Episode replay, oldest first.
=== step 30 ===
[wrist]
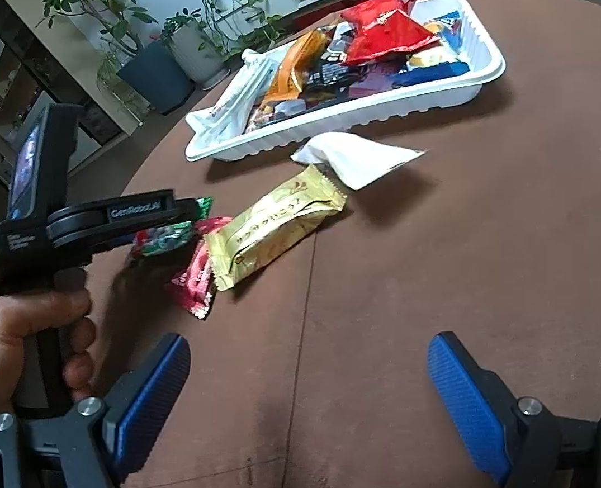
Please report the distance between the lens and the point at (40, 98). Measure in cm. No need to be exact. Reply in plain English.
243 centimetres.
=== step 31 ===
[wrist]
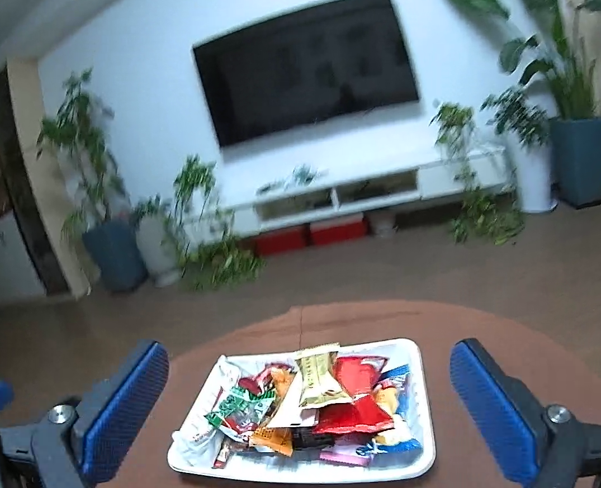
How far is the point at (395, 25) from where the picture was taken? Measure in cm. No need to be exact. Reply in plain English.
I'd say 172 centimetres.
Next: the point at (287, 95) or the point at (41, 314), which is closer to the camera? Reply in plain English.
the point at (287, 95)
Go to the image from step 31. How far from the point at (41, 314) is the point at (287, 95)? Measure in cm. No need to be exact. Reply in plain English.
Best guess: 277 centimetres.
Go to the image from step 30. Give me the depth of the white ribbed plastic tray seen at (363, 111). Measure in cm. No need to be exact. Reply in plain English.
Close to 22 centimetres.
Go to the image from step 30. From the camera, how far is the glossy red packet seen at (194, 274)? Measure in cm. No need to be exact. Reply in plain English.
Approximately 22 centimetres.
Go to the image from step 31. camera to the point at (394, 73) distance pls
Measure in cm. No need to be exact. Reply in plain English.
Roughly 184 centimetres.
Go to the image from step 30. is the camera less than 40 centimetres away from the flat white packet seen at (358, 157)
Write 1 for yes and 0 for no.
1
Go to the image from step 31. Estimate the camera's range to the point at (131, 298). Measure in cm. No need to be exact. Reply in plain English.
Somewhere near 223 centimetres.
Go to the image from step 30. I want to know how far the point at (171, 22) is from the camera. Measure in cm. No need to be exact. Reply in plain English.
Maybe 180 centimetres.
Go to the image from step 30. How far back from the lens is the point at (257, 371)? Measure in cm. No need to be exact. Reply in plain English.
The depth is 18 centimetres.
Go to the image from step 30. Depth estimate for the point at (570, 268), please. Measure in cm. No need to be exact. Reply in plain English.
Roughly 12 centimetres.
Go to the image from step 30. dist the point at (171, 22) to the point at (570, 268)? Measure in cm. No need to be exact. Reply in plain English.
Straight line: 243 centimetres.
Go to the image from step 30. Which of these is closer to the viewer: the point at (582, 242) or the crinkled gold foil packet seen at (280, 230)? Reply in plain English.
Going with the point at (582, 242).
